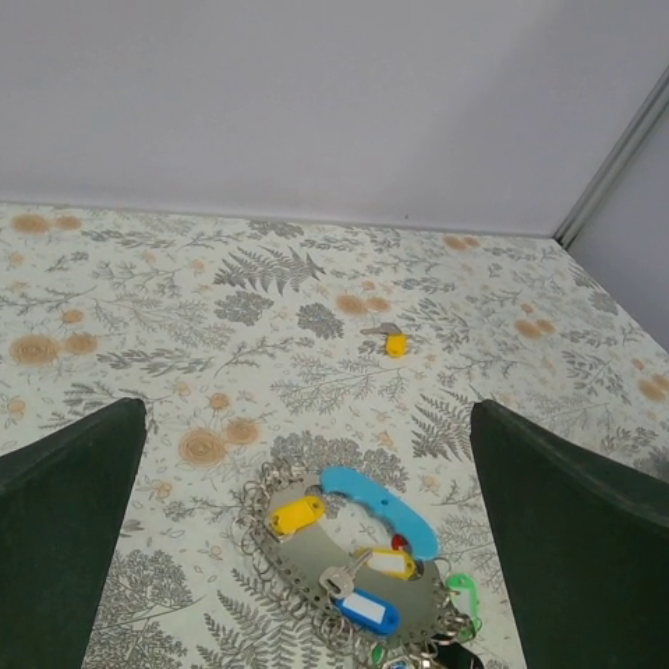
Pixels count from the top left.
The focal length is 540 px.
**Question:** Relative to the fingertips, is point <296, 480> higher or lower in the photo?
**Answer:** Lower

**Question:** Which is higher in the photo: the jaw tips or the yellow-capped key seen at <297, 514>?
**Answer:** The jaw tips

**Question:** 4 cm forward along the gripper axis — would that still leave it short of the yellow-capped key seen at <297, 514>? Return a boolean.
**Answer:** True

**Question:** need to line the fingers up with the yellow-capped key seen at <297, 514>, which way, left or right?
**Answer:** Left

